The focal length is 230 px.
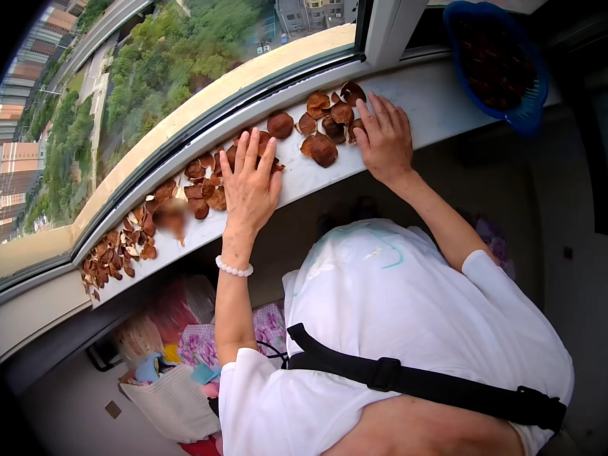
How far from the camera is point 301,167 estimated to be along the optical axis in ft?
1.245

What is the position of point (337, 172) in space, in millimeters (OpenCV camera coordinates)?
(54, -91, 372)

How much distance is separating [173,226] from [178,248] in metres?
0.047

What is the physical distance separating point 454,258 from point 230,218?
1.213 ft

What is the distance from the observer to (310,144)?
36.8 cm

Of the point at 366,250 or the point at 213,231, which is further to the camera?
the point at 213,231

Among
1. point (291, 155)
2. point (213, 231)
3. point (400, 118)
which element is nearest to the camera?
point (400, 118)

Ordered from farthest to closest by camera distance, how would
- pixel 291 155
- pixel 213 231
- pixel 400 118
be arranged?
pixel 213 231 → pixel 291 155 → pixel 400 118

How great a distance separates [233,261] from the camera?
346 millimetres

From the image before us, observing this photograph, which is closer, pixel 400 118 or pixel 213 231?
pixel 400 118

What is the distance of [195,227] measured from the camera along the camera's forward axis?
42.8 cm

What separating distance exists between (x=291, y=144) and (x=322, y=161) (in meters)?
0.062

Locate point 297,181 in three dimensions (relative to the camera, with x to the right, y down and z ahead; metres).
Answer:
(-0.012, -0.077, 0.382)

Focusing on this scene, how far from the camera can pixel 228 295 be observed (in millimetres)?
341

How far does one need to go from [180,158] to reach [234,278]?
0.793ft

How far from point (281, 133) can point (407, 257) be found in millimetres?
274

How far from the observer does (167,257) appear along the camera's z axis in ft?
1.473

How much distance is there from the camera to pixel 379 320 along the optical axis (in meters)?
0.203

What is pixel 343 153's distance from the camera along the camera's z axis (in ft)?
1.197

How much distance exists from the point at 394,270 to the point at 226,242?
249 millimetres

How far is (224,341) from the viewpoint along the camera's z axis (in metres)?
0.331

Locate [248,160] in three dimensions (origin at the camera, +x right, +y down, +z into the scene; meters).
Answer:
(-0.088, -0.103, 0.343)
